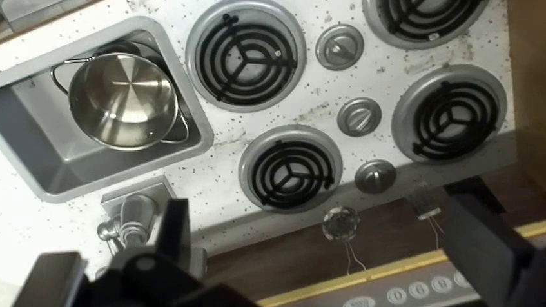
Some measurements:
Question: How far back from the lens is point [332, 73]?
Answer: 53.7 centimeters.

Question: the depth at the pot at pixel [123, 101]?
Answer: 56.1 centimeters.

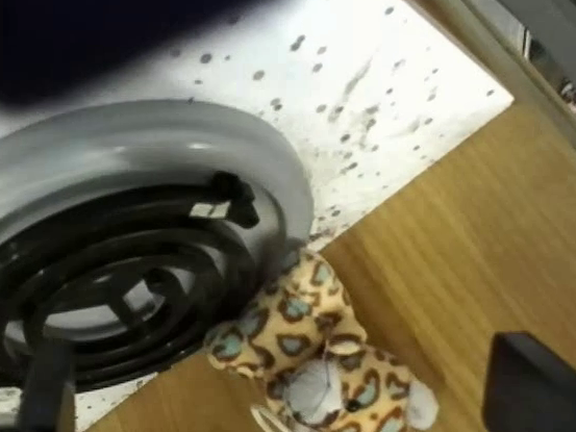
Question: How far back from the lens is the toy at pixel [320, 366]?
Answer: 21.7 centimeters.

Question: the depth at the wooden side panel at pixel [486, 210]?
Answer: 23.5 centimeters.

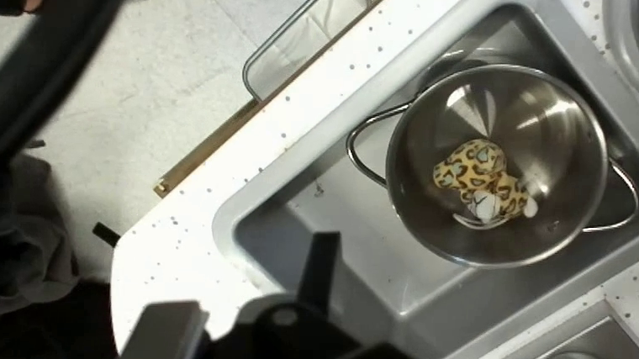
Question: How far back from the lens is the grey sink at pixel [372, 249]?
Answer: 42.5 centimeters.

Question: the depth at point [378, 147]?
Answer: 37.9 centimeters.

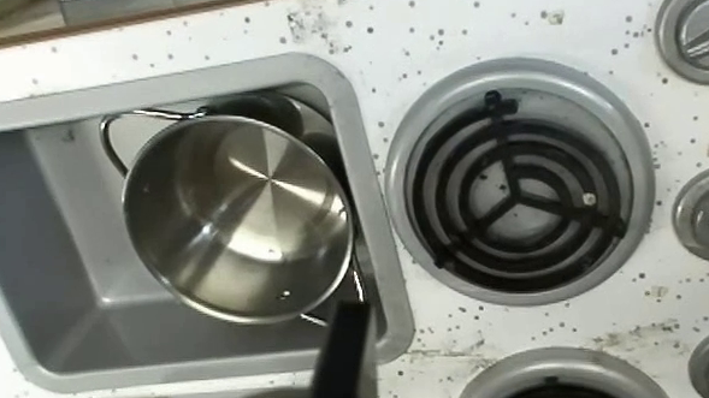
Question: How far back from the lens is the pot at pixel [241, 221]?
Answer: 51.0 centimeters.

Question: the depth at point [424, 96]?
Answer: 41.4 centimeters.

